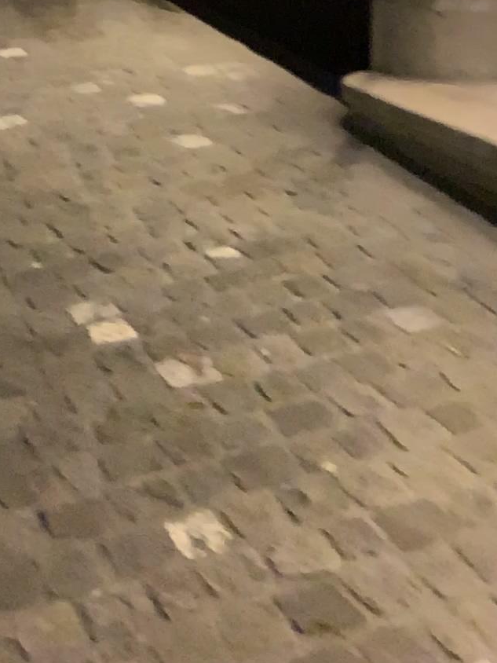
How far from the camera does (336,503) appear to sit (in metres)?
2.03

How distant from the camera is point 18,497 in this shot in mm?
2041

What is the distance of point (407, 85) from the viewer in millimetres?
3614

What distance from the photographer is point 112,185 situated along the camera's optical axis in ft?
10.6

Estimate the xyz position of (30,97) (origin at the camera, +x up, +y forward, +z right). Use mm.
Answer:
(746, 3946, -696)

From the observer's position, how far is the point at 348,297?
2648 millimetres

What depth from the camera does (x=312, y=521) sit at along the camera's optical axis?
199 centimetres

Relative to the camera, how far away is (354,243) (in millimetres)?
2886

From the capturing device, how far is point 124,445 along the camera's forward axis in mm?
2177

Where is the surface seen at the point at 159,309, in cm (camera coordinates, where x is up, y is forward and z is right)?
(5, 261, -18)

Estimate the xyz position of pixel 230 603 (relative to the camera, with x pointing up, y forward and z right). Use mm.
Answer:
(-381, 1825, -27)

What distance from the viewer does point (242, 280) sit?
8.95ft
